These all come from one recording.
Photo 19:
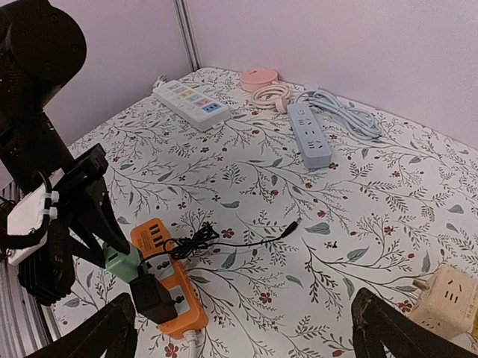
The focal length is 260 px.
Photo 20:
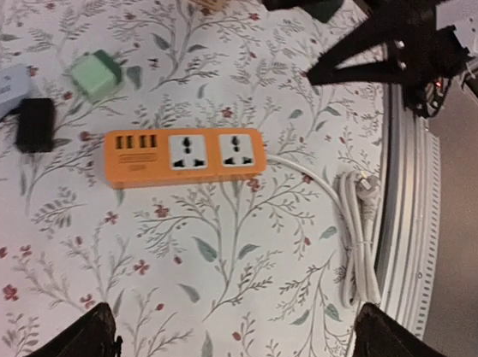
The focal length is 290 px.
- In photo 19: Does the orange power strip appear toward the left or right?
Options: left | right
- left
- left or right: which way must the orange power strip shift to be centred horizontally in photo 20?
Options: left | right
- right
